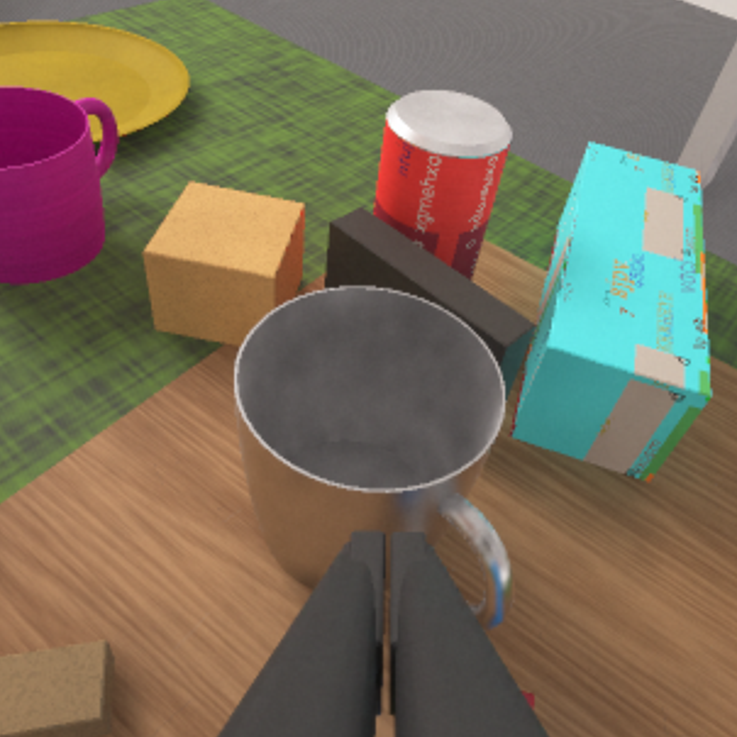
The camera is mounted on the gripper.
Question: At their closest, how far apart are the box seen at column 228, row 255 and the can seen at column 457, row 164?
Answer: 4.0 cm

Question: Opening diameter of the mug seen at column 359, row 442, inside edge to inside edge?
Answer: 9.8 cm

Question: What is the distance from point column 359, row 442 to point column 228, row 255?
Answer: 11.9 cm

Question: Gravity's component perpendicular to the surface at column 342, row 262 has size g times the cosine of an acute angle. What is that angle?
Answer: 90°

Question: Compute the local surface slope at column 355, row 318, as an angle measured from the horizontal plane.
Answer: 88°

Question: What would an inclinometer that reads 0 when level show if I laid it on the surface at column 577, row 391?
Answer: 90°

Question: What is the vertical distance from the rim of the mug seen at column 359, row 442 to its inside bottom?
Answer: 9.5 cm

